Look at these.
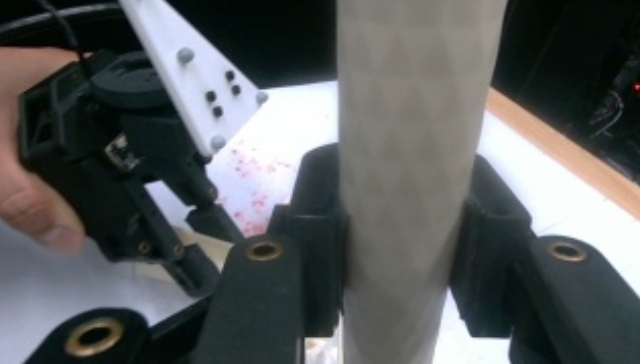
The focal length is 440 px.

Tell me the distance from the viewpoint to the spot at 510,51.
52in.
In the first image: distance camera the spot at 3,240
11in.
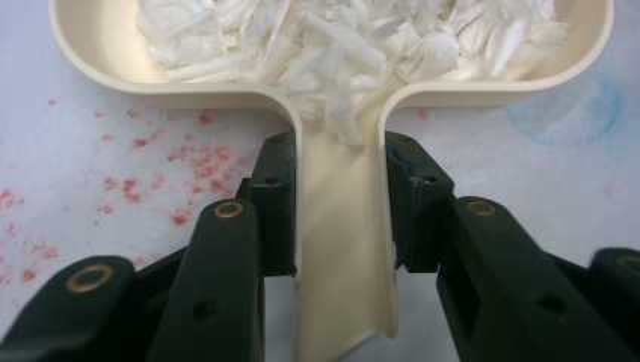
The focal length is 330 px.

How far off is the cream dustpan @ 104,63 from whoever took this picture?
4in.
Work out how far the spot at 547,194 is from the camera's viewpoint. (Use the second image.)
5in.
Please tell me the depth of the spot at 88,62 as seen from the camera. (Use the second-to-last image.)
8in.
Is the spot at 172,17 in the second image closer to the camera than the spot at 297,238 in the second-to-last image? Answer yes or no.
No.
